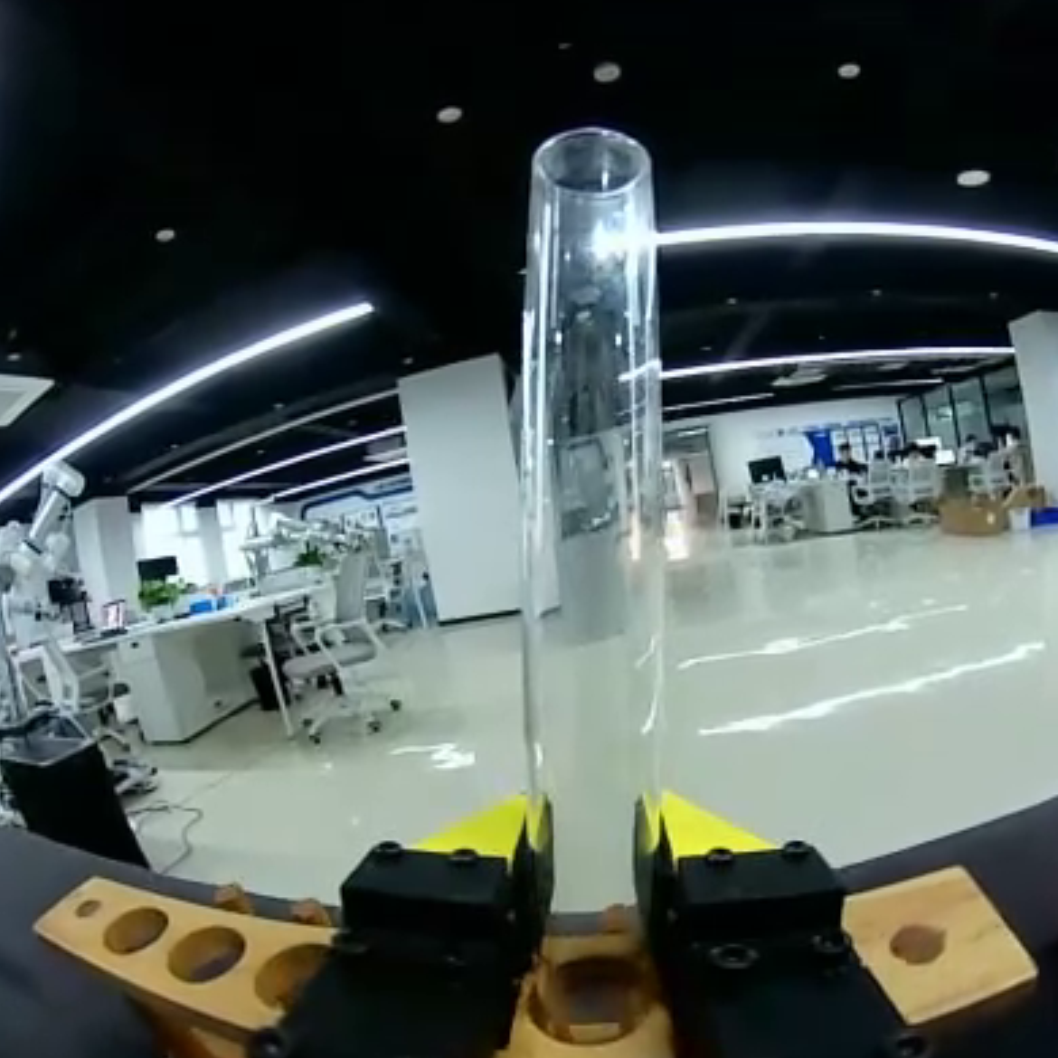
The real width of the tube at (595, 421) is roughly 2.0 cm.
Seen from the camera, the tube at (595, 421) lies at a depth of 8.1 cm.
